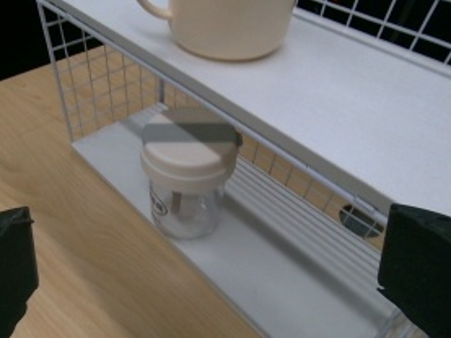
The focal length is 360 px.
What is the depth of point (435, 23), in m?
1.732
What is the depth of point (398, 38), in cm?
182.9
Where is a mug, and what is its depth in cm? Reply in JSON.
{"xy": [227, 26], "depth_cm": 21.2}
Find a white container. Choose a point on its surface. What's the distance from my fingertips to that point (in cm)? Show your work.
Where the fingertips would meet: pixel (204, 210), depth ~ 11.2 cm
White container: pixel (191, 140), depth ~ 28.7 cm
Ahead = object depth - fingertip depth = 28.7 - 11.2 = 17.5 cm
Right of the fingertips ~ 0.3 cm
Down from the fingertips ~ -4.6 cm
Distance = sqrt(ahead**2 + right**2 + down**2) = sqrt(17.5**2 + 0.3**2 + (-4.6)**2) = 18.1 cm
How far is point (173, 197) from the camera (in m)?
0.304
